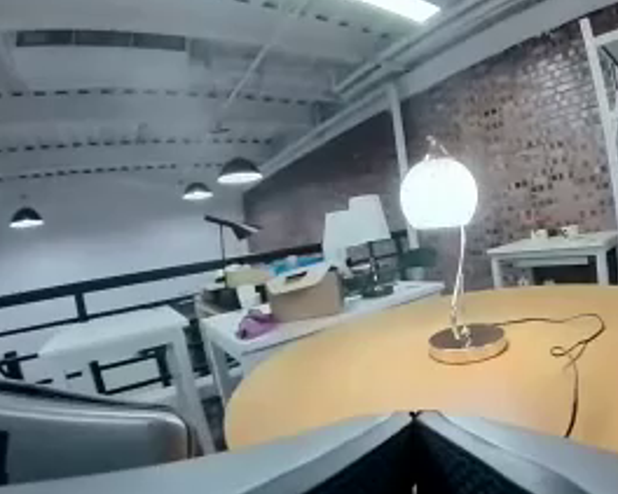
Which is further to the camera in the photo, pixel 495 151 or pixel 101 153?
pixel 101 153

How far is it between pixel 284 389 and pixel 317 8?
10.444ft

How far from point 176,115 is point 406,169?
9.318 ft

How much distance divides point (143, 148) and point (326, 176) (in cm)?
284.2

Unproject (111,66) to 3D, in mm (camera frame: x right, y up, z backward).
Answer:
(-1687, 1427, -2696)

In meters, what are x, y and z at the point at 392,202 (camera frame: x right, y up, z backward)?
(0.927, 0.510, -3.905)

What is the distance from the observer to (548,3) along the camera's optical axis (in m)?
1.94

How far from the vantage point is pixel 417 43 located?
8.991ft

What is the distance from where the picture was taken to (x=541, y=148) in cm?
225.1

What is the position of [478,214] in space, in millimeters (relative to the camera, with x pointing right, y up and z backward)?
(1502, 298, -2889)

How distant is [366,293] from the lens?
1.33m

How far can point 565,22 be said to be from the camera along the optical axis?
1.86 meters

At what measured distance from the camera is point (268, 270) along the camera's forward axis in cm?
187.9

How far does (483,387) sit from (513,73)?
2856 millimetres

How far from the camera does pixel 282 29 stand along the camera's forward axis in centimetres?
263.9

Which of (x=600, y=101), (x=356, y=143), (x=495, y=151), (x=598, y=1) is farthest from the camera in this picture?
(x=356, y=143)

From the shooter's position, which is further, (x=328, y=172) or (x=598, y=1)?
(x=328, y=172)

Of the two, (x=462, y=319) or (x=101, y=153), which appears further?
(x=101, y=153)

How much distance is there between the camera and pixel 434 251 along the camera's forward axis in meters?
3.13

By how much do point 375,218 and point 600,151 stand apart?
190.1 cm

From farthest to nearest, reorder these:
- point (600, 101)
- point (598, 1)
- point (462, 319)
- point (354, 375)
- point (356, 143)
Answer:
1. point (356, 143)
2. point (598, 1)
3. point (600, 101)
4. point (462, 319)
5. point (354, 375)

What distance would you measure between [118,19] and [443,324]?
2950 millimetres

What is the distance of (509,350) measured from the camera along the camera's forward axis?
22.17 inches
